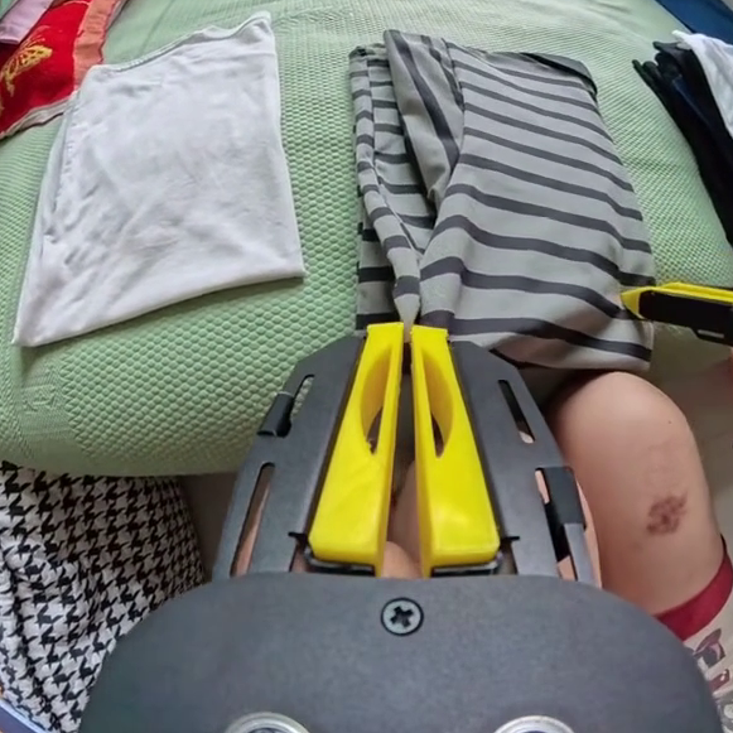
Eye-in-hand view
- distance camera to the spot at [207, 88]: 31.8 centimetres.
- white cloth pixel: [164, 175]
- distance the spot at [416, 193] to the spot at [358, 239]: 6.9 centimetres.
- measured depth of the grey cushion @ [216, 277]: No grey cushion visible.
